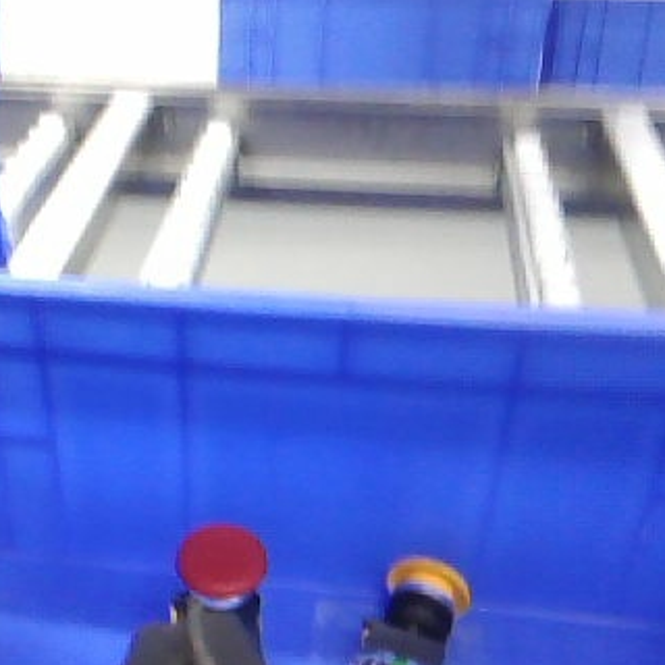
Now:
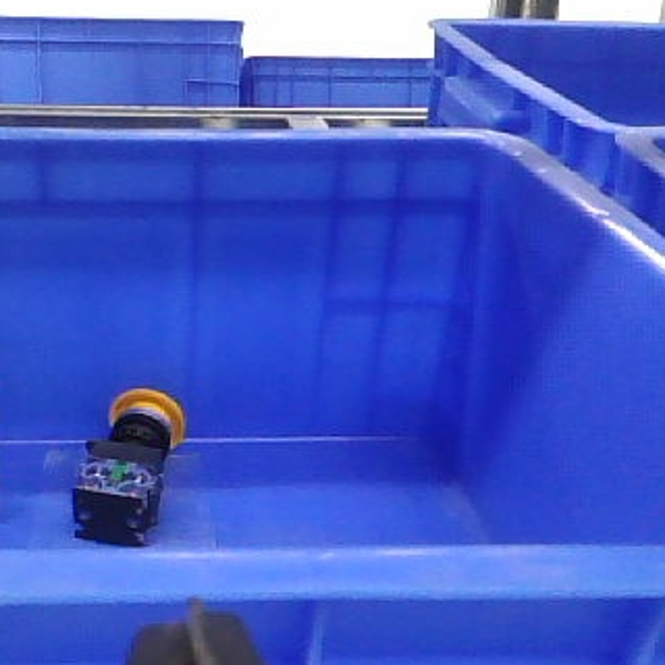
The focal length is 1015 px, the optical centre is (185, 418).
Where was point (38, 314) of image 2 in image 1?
[323, 474]
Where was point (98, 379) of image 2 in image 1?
[378, 537]
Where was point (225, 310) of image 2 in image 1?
[530, 489]
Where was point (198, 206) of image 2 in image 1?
[515, 389]
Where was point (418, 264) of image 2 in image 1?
out of view
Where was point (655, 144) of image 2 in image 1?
out of view
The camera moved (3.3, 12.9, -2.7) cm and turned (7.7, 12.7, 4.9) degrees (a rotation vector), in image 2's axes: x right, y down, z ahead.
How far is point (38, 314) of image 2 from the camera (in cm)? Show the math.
Match in image 1: (323, 474)
Lens distortion: small
Without the rotation = (323, 474) rotated by (-7.7, -12.7, -4.9) degrees = (108, 610)
Shift in y = 610 - 314 = 296 px
Pixels from centre = 610 - 418 = 192 px
Depth = (focal length × move down - pixels from centre × move ahead) / shift = (1015 × 12.9 - 192 × (-2.7)) / 296 = (13093.5 - (-518.4)) / 296 = 13611.9 / 296 = 46.0 cm
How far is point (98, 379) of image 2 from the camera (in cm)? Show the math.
Match in image 1: (378, 537)
Lens distortion: small
Without the rotation = (378, 537) rotated by (-7.7, -12.7, -4.9) degrees = (168, 668)
Shift in y = 668 - 379 = 289 px
Pixels from centre = 668 - 418 = 250 px
Depth = (focal length × move down - pixels from centre × move ahead) / shift = (1015 × 12.9 - 250 × (-2.7)) / 289 = (13093.5 - (-675)) / 289 = 13768.5 / 289 = 47.6 cm
